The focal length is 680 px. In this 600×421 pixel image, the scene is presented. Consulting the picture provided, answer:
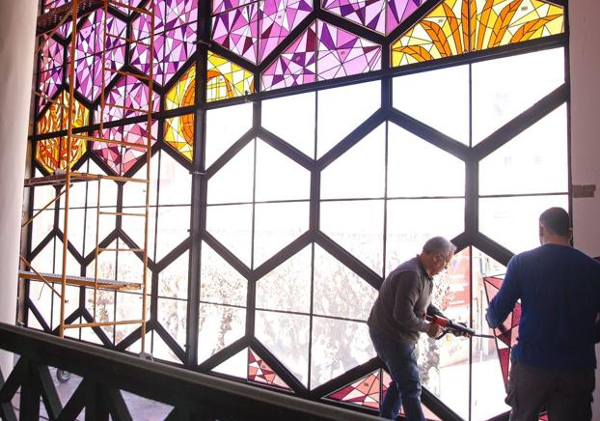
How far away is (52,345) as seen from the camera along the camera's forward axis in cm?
218

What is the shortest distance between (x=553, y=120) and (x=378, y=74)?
1.41 metres

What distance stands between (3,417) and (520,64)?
3880mm

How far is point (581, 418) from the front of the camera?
132 inches

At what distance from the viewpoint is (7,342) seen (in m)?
2.40

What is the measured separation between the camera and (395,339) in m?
4.39

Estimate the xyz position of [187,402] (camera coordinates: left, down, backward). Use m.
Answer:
(0.29, 0.49, -1.75)

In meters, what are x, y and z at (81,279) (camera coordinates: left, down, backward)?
(1.76, 0.55, -5.39)

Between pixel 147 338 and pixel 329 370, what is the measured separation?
2508mm

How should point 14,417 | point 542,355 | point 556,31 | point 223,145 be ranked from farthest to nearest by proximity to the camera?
point 223,145, point 556,31, point 542,355, point 14,417

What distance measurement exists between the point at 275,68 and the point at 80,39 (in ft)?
11.9

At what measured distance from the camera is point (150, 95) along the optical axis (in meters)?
5.96

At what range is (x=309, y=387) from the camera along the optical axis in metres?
5.79

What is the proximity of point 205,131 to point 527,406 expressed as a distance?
4364mm

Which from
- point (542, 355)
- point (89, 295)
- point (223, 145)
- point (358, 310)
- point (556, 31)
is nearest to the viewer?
point (542, 355)

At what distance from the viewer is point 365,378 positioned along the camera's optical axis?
216 inches

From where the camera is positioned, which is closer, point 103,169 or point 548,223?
point 548,223

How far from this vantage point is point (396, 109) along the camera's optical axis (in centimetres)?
541

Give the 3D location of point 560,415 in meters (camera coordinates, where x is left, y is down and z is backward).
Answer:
(-1.20, 0.95, -3.34)

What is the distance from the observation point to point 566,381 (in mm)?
3303

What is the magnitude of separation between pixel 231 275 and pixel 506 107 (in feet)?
9.97

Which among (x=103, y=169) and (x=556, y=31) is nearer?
(x=556, y=31)

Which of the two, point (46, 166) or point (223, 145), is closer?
point (223, 145)
